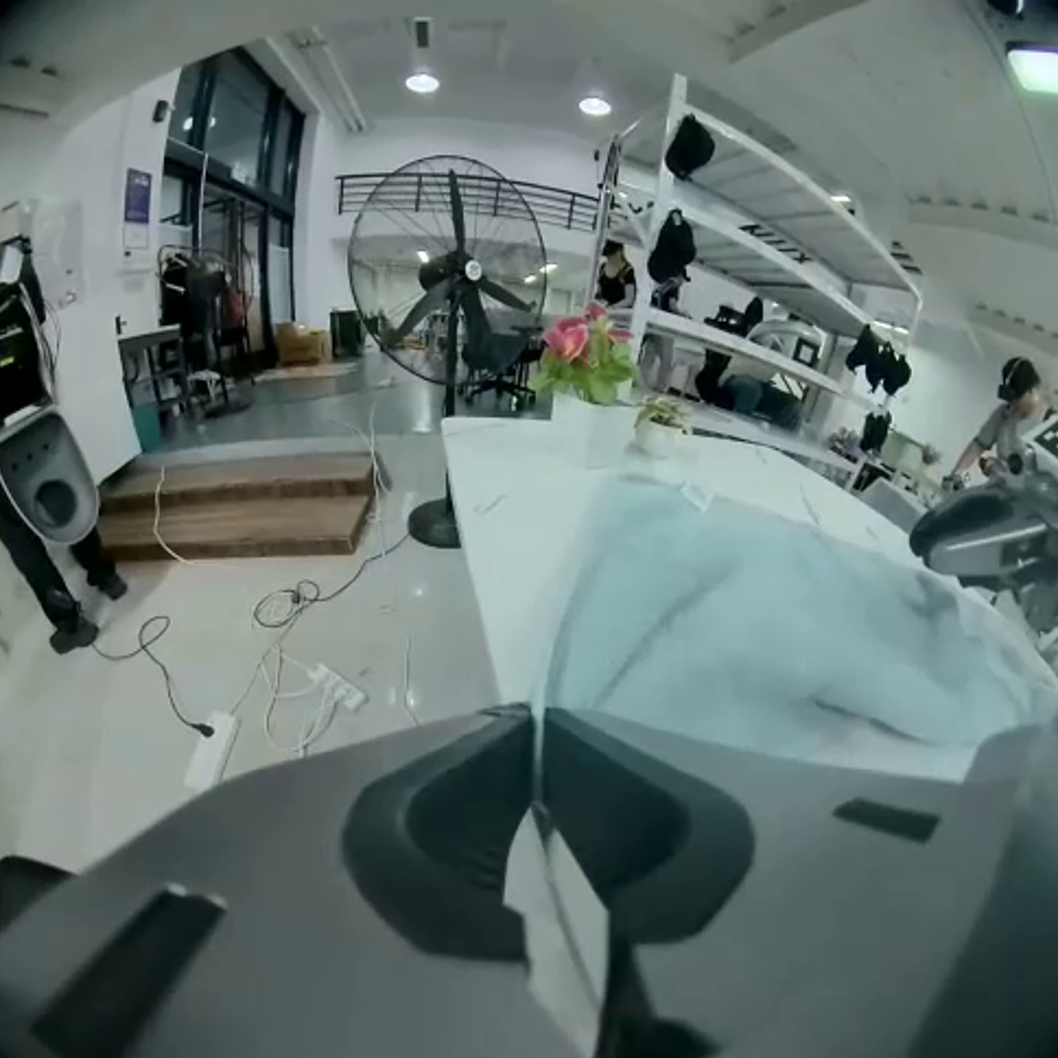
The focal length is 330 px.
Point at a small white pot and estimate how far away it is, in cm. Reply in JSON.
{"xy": [595, 433], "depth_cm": 30.5}
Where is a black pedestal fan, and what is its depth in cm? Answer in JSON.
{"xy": [451, 294], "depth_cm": 92.2}
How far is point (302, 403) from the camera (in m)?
2.159
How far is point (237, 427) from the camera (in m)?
1.665
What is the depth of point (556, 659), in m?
0.138
